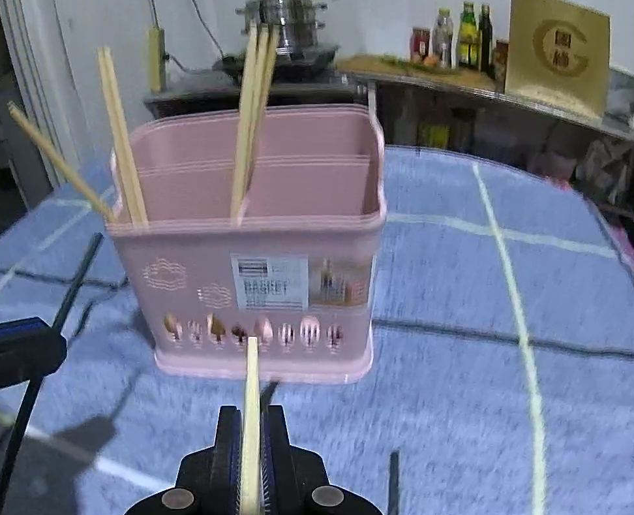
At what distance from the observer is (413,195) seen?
0.438 meters

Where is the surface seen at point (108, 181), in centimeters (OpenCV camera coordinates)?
(-29.6, -12.1, 52.3)

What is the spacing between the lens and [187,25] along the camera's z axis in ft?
4.310

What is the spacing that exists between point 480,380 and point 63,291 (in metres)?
0.349

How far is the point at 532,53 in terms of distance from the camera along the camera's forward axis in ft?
2.793

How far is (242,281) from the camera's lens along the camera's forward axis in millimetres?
205

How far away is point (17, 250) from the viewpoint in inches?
15.28

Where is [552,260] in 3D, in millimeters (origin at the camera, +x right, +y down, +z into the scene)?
(232, -6, 346)

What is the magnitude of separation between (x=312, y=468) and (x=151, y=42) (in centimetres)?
140.6

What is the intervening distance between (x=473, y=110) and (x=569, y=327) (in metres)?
1.208

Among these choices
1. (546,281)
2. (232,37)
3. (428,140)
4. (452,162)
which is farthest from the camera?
(232,37)

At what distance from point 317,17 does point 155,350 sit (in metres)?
1.493

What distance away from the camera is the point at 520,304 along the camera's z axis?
294 millimetres

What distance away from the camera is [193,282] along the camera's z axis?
20.7 centimetres

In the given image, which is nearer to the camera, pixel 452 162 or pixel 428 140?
pixel 452 162

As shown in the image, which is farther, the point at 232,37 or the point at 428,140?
the point at 232,37

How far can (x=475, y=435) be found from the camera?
0.202 m
